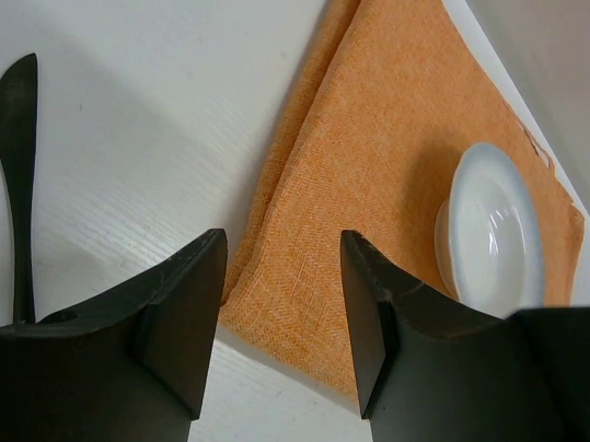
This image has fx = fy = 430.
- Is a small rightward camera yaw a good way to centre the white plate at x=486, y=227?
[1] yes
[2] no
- 1
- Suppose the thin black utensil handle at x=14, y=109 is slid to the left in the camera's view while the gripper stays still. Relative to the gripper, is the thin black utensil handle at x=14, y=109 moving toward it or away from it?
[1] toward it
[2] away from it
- 2
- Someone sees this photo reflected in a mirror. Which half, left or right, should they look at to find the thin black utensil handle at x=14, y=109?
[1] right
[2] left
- 1
